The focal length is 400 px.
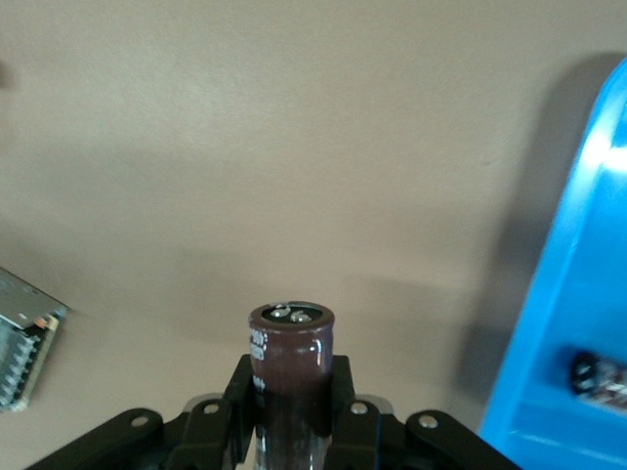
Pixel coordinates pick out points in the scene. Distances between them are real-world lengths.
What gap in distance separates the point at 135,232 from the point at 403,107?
19.0 cm

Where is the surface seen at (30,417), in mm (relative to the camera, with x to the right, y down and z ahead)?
(-221, 142, 307)

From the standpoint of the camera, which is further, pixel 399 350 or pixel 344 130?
pixel 399 350

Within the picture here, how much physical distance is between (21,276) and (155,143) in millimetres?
144

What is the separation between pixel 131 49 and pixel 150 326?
0.18 m

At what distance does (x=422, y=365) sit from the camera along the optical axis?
0.850 ft

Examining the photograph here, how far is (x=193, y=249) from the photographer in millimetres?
265

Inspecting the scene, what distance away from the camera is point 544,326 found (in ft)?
0.70

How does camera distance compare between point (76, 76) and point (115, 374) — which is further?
point (115, 374)

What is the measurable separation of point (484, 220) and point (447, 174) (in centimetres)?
3.6

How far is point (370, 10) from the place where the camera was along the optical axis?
0.23 metres

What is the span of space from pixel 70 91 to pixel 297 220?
168 mm

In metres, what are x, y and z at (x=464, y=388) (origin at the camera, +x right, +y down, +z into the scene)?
(0.100, 0.102, 0.258)

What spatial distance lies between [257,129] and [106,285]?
0.15 m

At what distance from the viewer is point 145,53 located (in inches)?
9.66

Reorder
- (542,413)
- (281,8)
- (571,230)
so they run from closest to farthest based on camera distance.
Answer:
1. (571,230)
2. (281,8)
3. (542,413)

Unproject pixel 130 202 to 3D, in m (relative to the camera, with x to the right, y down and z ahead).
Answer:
(-0.121, -0.022, 0.264)

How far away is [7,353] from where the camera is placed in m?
0.27

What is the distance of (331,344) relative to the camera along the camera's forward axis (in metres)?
0.14

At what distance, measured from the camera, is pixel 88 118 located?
258mm

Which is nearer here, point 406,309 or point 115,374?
point 406,309

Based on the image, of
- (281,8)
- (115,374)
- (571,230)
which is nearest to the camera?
(571,230)

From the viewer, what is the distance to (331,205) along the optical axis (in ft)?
0.81
